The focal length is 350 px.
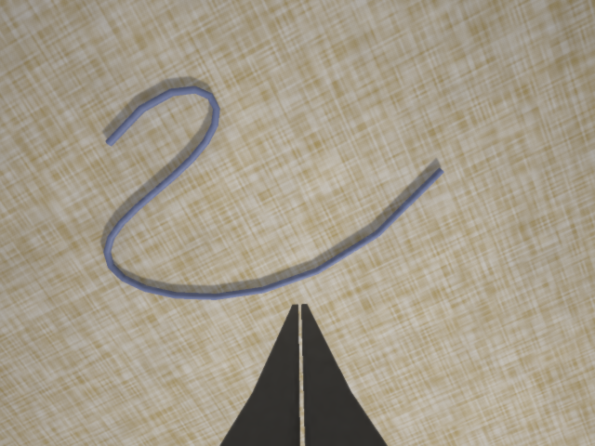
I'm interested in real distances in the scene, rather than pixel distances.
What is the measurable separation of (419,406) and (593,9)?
0.283 meters

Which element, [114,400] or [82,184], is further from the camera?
[114,400]

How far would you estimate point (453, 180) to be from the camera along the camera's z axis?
0.748 ft

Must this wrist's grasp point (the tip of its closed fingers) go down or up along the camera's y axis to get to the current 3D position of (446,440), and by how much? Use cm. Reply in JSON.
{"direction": "down", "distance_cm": 13.5}

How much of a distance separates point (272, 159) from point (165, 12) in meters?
0.104

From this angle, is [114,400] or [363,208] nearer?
[363,208]

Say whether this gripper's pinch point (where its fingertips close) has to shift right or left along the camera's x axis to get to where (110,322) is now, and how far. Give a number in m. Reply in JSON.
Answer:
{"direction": "left", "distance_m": 0.134}

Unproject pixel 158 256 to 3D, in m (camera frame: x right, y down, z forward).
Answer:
(-0.094, 0.023, 0.238)

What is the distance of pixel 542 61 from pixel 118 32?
254 mm

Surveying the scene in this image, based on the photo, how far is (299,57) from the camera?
0.210m

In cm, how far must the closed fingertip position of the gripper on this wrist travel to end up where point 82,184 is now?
17.6

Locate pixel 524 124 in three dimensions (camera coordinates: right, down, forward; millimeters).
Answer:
(142, -62, 220)

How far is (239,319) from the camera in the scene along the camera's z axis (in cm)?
25.0

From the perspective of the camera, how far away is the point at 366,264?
24.1 cm

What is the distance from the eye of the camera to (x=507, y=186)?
0.229m

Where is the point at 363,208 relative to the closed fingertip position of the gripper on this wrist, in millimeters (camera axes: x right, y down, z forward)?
(43, -45, 93)

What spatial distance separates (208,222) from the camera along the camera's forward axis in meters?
0.233

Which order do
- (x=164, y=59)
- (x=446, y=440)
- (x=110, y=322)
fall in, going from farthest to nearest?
(x=446, y=440), (x=110, y=322), (x=164, y=59)

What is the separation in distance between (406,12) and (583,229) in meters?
0.183

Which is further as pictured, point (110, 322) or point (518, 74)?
point (110, 322)

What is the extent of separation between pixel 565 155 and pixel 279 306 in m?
0.212

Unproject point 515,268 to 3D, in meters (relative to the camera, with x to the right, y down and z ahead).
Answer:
(0.150, 0.031, 0.242)

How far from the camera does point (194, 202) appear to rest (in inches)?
9.06

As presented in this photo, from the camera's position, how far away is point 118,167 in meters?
0.225

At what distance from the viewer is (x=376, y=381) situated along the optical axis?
0.860 ft

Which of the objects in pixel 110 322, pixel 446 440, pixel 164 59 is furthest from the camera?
pixel 446 440

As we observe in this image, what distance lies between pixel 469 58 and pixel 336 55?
80 mm
